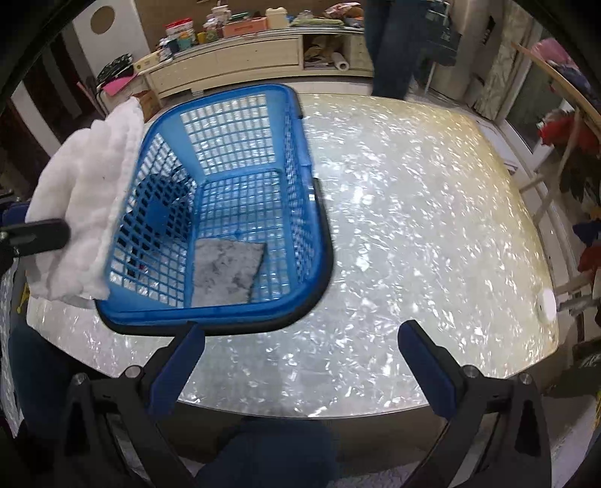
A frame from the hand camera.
(1) Given 10cm, is the surface at (124, 360) nearer the camera than that? Yes or no?
Solution: no
(2) Is the surface at (204, 80) more distant from the camera than 60cm? Yes or no?
Solution: yes
(3) From the camera's viewpoint, is the surface at (317, 352) closer in than the surface at (328, 118)? Yes or no?
Solution: yes
(4) Of the surface at (415, 123) and the surface at (128, 238), which sits deeper in the scene?
Solution: the surface at (415, 123)
(5) Depth to the surface at (314, 151), please.
Solution: 35cm
(6) what is distance between the surface at (128, 238) and the surface at (124, 360)
Solution: 19cm
